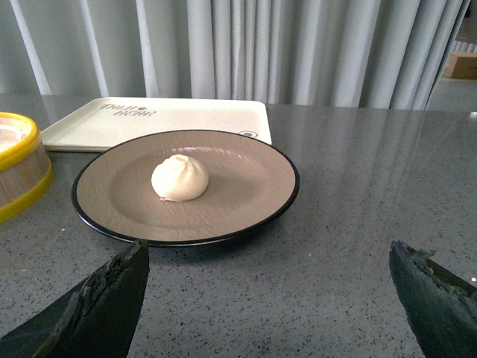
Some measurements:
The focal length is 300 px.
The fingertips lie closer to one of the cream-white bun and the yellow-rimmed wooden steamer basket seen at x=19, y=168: the cream-white bun.
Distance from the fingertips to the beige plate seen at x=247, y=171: 25.0 centimetres.
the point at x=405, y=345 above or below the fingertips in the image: Below.
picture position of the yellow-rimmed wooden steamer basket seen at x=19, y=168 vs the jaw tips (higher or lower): Higher.
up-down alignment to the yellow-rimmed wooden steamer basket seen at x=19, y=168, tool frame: Down: 7.3 centimetres.
